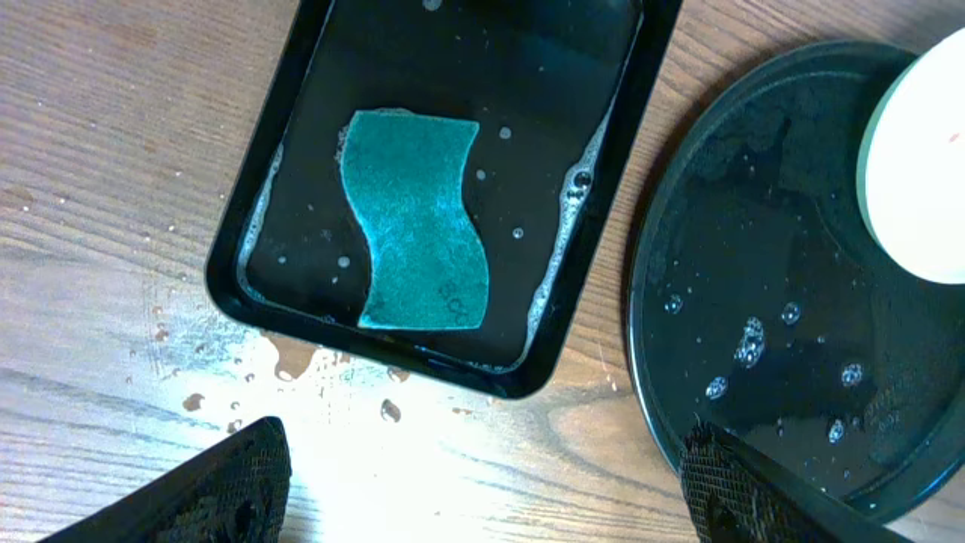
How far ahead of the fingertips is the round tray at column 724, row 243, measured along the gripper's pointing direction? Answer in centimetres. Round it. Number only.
24
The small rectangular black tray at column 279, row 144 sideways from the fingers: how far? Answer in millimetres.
left 110
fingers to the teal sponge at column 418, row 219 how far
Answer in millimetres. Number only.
198
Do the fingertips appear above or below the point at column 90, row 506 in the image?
above
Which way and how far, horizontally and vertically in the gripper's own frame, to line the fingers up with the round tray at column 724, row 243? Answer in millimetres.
right 163, down 57
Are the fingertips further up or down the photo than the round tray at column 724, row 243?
down
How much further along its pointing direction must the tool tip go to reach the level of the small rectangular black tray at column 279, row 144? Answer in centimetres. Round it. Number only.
19
